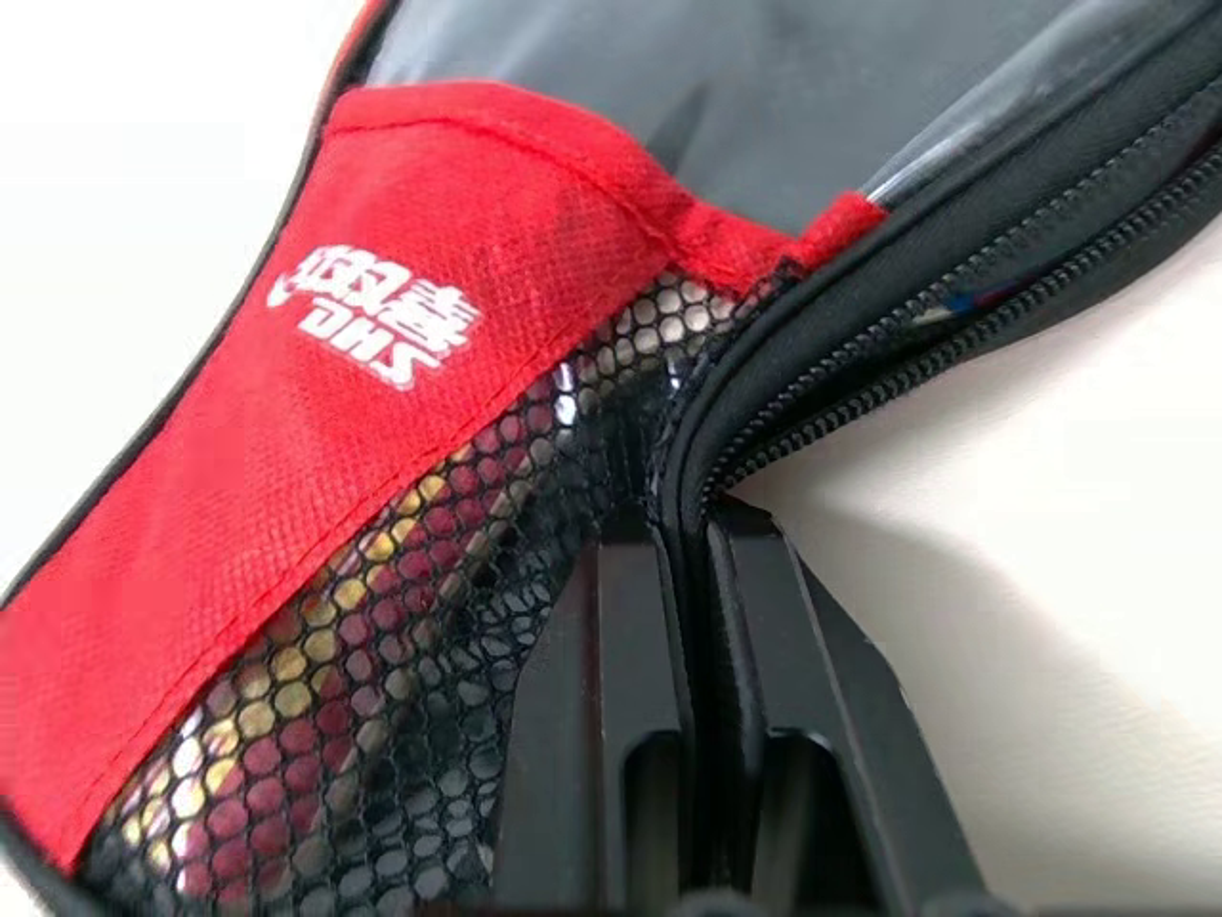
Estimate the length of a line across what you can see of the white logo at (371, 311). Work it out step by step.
True span ≈ 1.4 cm
Edge pixels: (345, 354), (399, 266)
Span in pixels = √((399 - 345)² + (354 - 266)²) = 103 px
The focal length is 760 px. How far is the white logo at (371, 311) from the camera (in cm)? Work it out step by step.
Distance = focal length · true span / span in pixels = 760 · 1.4 / 103 = 10.3 cm
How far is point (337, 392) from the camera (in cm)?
9.8
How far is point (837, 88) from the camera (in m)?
0.104
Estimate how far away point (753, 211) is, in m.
0.105
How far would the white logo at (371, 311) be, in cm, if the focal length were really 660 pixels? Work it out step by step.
Distance = focal length · true span / span in pixels = 660 · 1.4 / 103 = 9.0 cm
